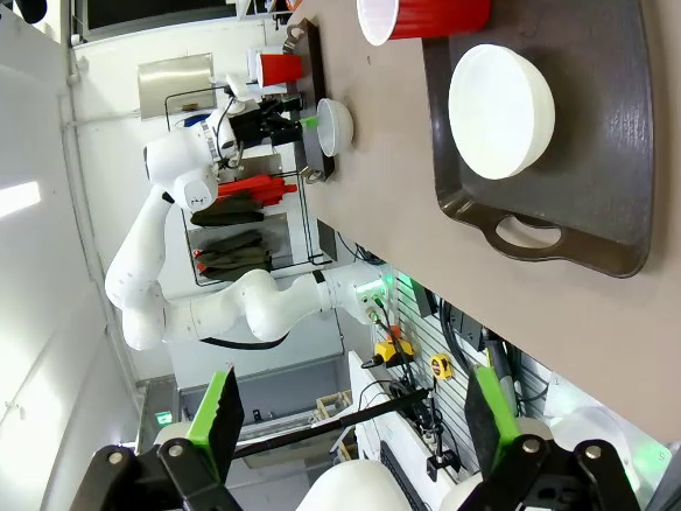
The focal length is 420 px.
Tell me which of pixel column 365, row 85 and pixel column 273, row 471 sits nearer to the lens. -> pixel column 365, row 85
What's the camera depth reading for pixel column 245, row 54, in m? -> 3.79 m
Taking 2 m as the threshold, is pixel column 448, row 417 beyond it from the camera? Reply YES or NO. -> NO
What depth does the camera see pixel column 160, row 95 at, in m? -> 3.63 m
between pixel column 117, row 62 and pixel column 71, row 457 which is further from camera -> pixel column 117, row 62
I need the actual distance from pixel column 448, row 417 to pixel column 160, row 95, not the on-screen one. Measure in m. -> 3.87 m
